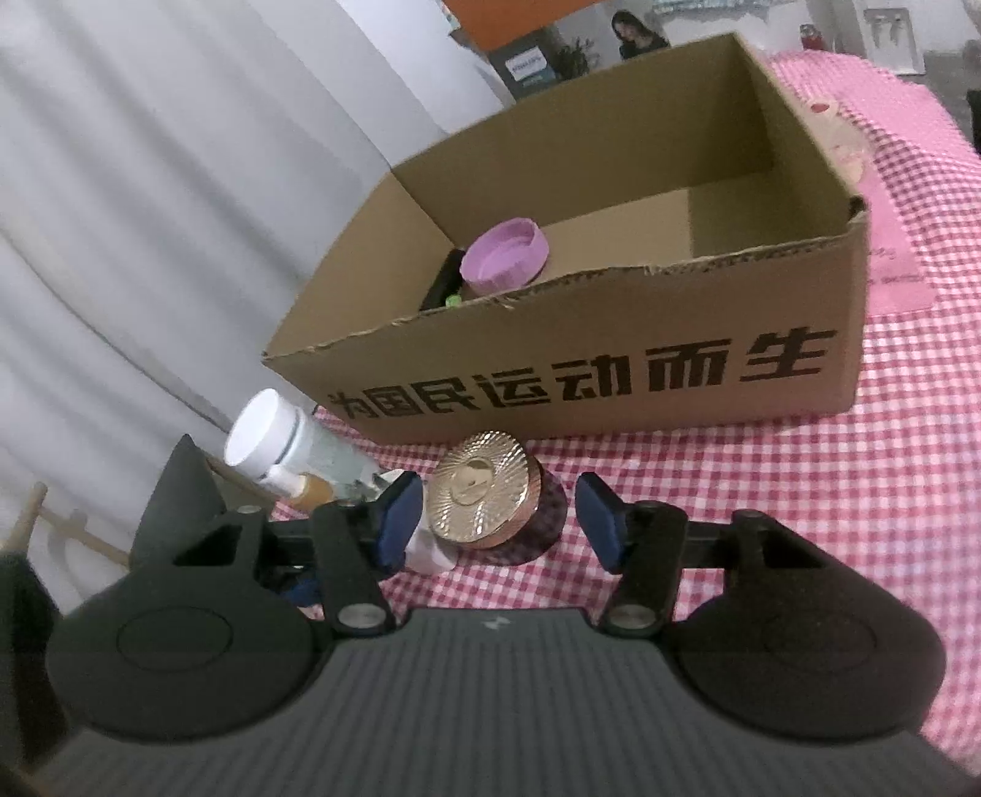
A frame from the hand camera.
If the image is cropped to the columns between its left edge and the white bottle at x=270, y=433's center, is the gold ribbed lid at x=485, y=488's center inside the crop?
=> no
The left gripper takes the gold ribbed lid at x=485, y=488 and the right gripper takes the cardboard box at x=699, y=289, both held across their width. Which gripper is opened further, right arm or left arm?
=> right arm
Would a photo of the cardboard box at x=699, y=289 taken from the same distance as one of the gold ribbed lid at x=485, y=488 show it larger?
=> yes
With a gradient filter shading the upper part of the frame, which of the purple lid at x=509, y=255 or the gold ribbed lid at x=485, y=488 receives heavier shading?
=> the purple lid
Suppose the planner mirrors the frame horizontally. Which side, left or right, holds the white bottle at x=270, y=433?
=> right
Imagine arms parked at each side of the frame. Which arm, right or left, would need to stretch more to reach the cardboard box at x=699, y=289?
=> left
